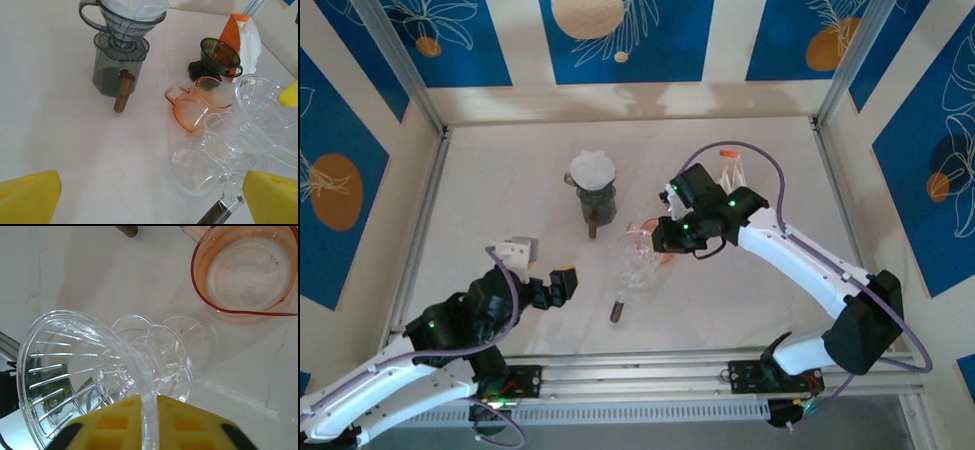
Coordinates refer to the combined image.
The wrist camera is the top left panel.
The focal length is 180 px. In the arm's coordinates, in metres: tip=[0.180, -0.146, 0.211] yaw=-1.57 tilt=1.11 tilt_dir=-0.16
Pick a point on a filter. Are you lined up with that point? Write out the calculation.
Filter: pixel (136, 7)
Where the gripper would land if it went straight down: (108, 221)
Offset right in the image: about -0.015 m (as if seen from straight overhead; perspective puts the point's pixel right of the landing spot)
Offset up in the image: about 0.217 m
Image right, in the arm's axes = (cos(yaw), sin(yaw)) = (cos(-1.57), sin(-1.57)) = (0.001, -1.000)
Image up, in the arm's axes = (-sin(yaw), cos(yaw)) = (1.000, 0.001)
Move = offset right * image right + offset up * image up = -0.015 * (0.001, -1.000) + 0.217 * (1.000, 0.001) = (0.217, 0.015) m
New position = tip + move = (0.180, -0.146) + (0.217, 0.015) = (0.397, -0.131) m
Length of the move = sqrt(0.217^2 + 0.015^2) = 0.218 m
Lined up (within 0.02 m)? 0.218 >= 0.02, so no
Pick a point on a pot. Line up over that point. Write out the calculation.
Pot: pixel (112, 70)
Where the gripper would land if it went straight down: (108, 221)
Offset right in the image: about -0.030 m (as if seen from straight overhead; perspective puts the point's pixel right of the landing spot)
Offset up in the image: about 0.215 m
Image right, in the arm's axes = (cos(yaw), sin(yaw)) = (cos(-1.57), sin(-1.57)) = (0.001, -1.000)
Image up, in the arm's axes = (-sin(yaw), cos(yaw)) = (1.000, 0.001)
Move = offset right * image right + offset up * image up = -0.030 * (0.001, -1.000) + 0.215 * (1.000, 0.001) = (0.215, 0.030) m
New position = tip + move = (0.180, -0.146) + (0.215, 0.030) = (0.395, -0.116) m
Length of the move = sqrt(0.215^2 + 0.030^2) = 0.217 m
Lined up before moving (within 0.02 m)? 0.217 >= 0.02, so no
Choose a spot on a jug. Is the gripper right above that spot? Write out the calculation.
Jug: pixel (198, 105)
Where the gripper would land if it went straight down: (108, 221)
Offset right in the image: about 0.127 m
Offset up in the image: about 0.176 m
Image right, in the arm's axes = (cos(yaw), sin(yaw)) = (cos(-1.57), sin(-1.57)) = (0.001, -1.000)
Image up, in the arm's axes = (-sin(yaw), cos(yaw)) = (1.000, 0.001)
Move = offset right * image right + offset up * image up = 0.127 * (0.001, -1.000) + 0.176 * (1.000, 0.001) = (0.176, -0.127) m
New position = tip + move = (0.180, -0.146) + (0.176, -0.127) = (0.356, -0.273) m
Length of the move = sqrt(0.176^2 + (-0.127)^2) = 0.217 m
Lined up (within 0.02 m)? 0.217 >= 0.02, so no
